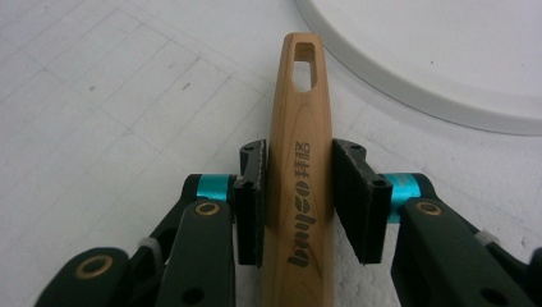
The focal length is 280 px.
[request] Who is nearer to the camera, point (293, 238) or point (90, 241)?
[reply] point (293, 238)
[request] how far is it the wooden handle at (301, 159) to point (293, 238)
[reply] 2.3 centimetres
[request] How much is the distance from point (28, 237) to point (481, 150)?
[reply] 18.3 centimetres
